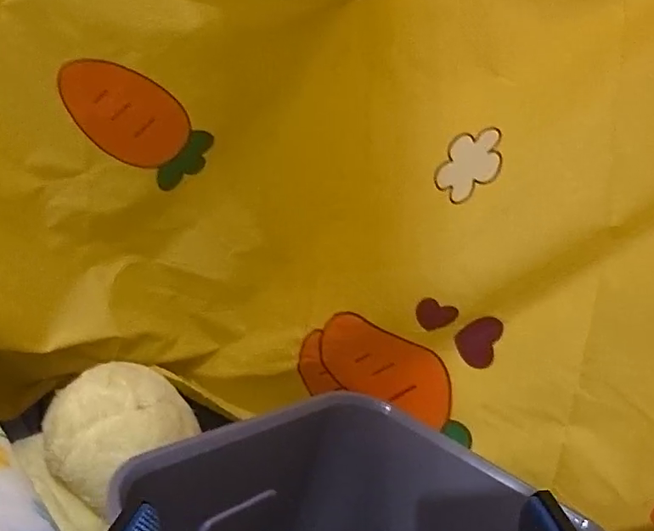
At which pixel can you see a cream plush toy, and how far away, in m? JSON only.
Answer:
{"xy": [118, 422], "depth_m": 0.349}

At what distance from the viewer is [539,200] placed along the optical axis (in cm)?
37.9

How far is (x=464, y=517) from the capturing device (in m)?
0.315

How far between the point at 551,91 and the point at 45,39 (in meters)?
0.404

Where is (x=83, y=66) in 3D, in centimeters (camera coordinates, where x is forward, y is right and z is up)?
(37.7, -19.9, 17.5)

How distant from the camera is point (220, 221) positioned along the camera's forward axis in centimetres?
52.2

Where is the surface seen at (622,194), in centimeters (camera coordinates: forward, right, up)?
(34.7, 22.1, 6.3)

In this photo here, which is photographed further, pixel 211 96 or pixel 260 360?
pixel 260 360

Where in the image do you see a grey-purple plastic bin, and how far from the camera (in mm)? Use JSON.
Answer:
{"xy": [339, 455], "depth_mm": 354}

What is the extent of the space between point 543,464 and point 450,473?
0.134 metres

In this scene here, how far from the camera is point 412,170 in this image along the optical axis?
44.6 centimetres

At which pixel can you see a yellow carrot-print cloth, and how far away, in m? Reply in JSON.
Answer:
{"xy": [432, 125], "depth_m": 0.437}

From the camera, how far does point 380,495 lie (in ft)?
1.143

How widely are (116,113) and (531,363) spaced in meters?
0.414

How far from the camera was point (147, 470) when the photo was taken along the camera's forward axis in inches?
8.34

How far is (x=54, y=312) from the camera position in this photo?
1.406ft

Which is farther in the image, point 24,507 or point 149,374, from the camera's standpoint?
point 149,374

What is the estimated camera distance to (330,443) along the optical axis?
1.146ft

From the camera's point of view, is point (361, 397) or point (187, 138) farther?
point (187, 138)
